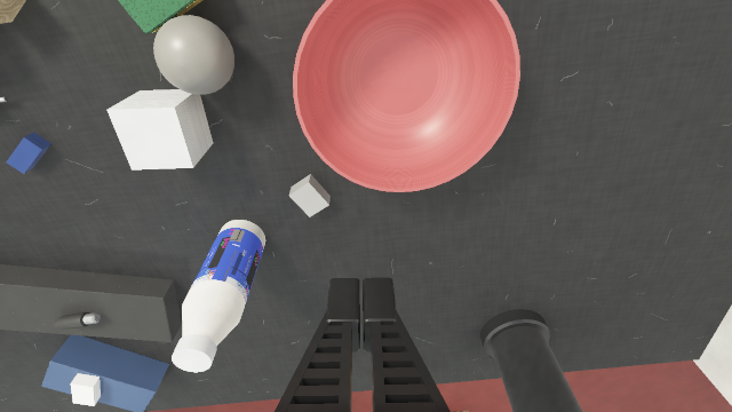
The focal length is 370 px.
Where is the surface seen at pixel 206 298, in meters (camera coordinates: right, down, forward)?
(-0.134, 0.078, 0.312)

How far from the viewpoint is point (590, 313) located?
50.1 centimetres

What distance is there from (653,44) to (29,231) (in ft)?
2.12

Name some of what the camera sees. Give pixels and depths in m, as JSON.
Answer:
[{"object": "ball", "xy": [193, 54], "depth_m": 0.262}, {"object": "box", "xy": [90, 294], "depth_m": 0.419}, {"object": "bowl", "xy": [405, 88], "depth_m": 0.328}, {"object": "bottle", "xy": [219, 294], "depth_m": 0.316}, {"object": "block", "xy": [310, 196], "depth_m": 0.370}]

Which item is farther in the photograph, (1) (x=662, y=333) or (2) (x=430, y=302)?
(1) (x=662, y=333)

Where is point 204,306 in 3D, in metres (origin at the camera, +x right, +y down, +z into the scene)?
(-0.135, 0.083, 0.308)

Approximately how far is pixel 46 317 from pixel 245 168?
315 mm

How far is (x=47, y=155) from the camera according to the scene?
0.36 meters

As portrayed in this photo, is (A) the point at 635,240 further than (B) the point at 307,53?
Yes

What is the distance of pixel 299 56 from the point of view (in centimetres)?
25.9

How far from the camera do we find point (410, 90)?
1.079 feet

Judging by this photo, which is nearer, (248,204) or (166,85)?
(166,85)

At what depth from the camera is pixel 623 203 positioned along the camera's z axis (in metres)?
0.40

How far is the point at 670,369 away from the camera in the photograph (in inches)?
65.60

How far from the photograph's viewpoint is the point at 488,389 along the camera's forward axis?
172.4cm

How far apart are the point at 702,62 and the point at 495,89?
0.648ft

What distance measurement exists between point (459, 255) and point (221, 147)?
0.946 feet

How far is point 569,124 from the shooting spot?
1.160 ft
